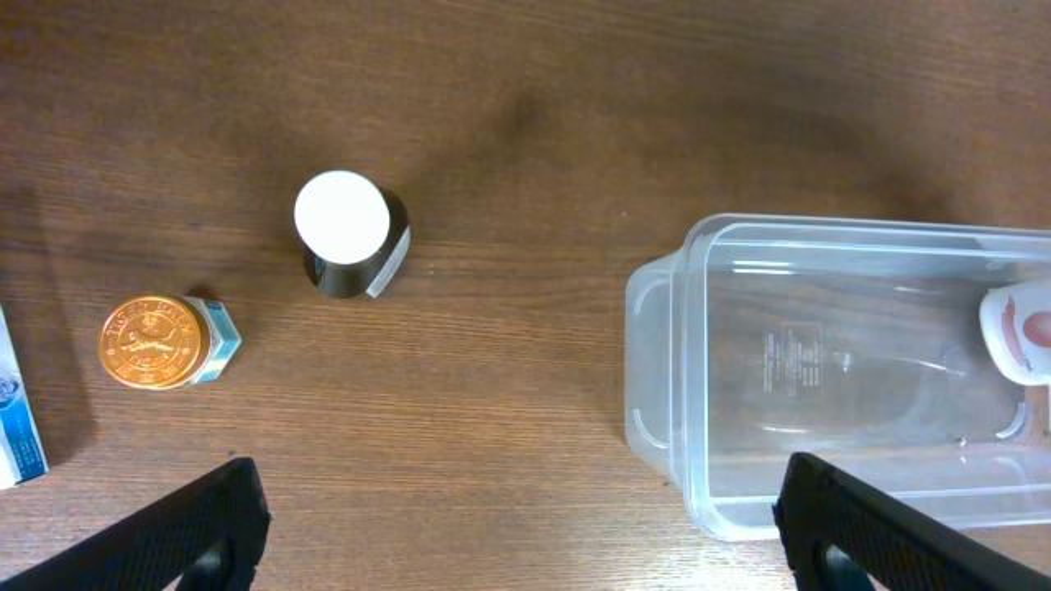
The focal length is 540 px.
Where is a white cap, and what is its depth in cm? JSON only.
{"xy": [340, 206], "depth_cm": 17.8}
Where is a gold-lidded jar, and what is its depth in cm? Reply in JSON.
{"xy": [155, 342], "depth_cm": 21.6}
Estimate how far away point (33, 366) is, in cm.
25.1
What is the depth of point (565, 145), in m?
0.313
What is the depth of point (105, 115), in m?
0.266
